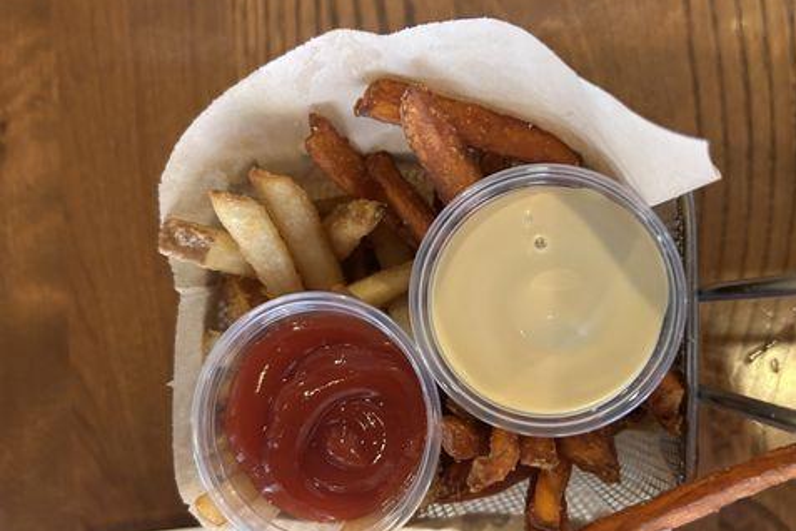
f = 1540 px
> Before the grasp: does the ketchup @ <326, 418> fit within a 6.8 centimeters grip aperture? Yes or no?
yes
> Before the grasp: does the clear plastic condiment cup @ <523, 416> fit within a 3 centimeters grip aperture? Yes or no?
no
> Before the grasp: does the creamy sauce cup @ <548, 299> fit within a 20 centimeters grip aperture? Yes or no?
yes
